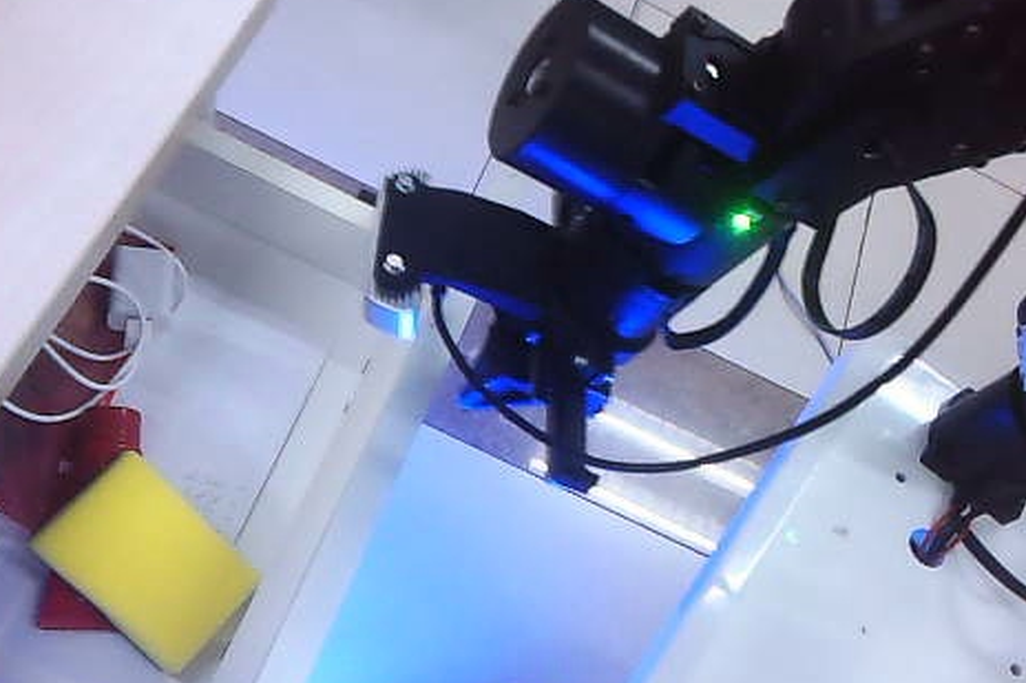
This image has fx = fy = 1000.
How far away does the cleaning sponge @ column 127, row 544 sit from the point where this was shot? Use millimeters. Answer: 520mm
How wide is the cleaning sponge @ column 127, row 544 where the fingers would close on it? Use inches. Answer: 3in
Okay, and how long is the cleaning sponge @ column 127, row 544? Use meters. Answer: 0.10m
